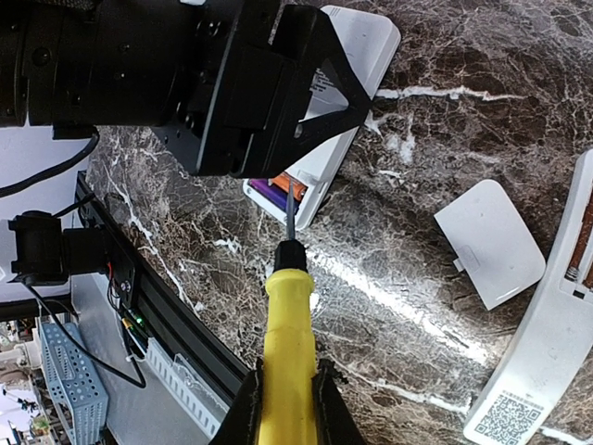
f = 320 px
From the camera's viewpoint, is the screwdriver located at (287,334) closer in than the flat white cover located at (489,243)? -> yes
Using depth, how far is the flat white cover located at (489,243) from the batteries located at (276,192)? (Unit: centimeters) -> 12.3 cm
Please determine how far apart the spot at (379,324) and the spot at (500,29) are. (Unit: centimeters) -> 17.8 cm
What's the depth of the batteries located at (276,192) in this frame? (Unit: centimeters) -> 19.3 cm
How much greater is the camera distance to the spot at (135,307) than to the spot at (379,324)? (Unit: centimeters) -> 18.4 cm
distance camera the spot at (500,29)
(Unit: centimeters) -> 11.8 cm
Of the two, the spot at (102,275) and the spot at (160,200), which one is farther back? -> the spot at (102,275)
checking depth order, the spot at (209,342) or the spot at (414,198) nearer the camera? -> the spot at (414,198)
